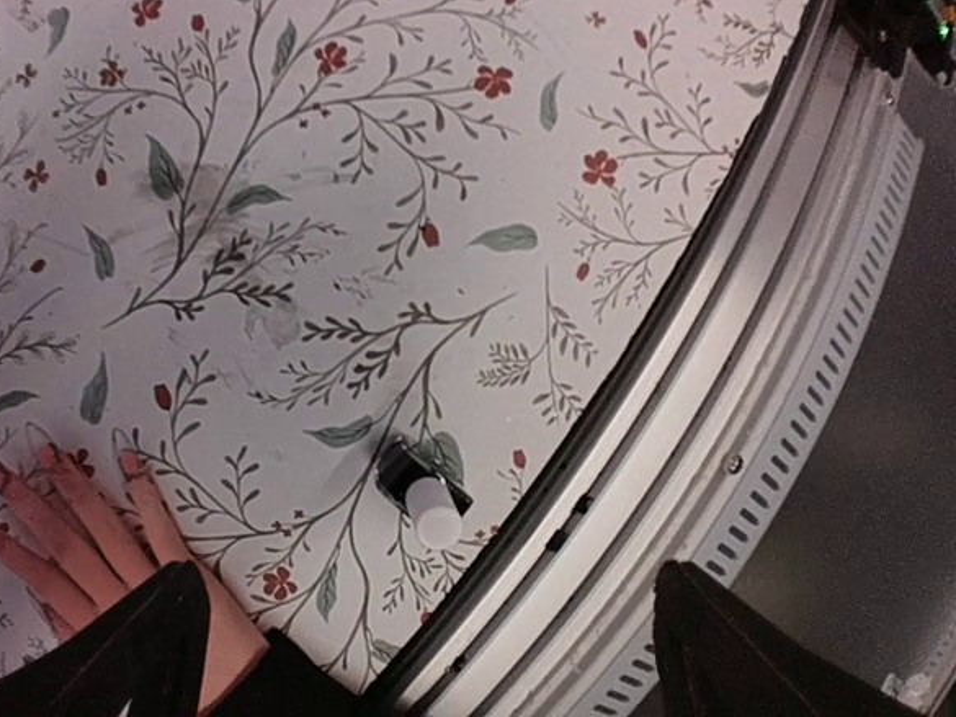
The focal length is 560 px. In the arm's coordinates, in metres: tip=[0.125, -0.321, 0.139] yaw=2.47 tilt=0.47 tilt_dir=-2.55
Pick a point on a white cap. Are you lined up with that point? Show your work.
White cap: at (430, 508)
Spot straight below the gripper: (380, 443)
Offset right in the image ≈ 0.012 m
Offset up in the image ≈ -0.012 m
Image right, in the arm's axes = (cos(yaw), sin(yaw)) = (cos(2.47), sin(2.47)) = (-0.783, 0.622)
Image up, in the arm's axes = (-sin(yaw), cos(yaw)) = (-0.622, -0.783)
Move = offset right × image right + offset up × image up = 0.012 × (-0.783, 0.622) + (-0.012) × (-0.622, -0.783) = (-0.002, 0.017) m
Target = tip + move = (0.125, -0.321) + (-0.002, 0.017) = (0.123, -0.304) m
Distance to move = √((-0.002)² + 0.017²) = 0.017 m
Lined up (within 0.02 m)? 0.017 < 0.02, so yes
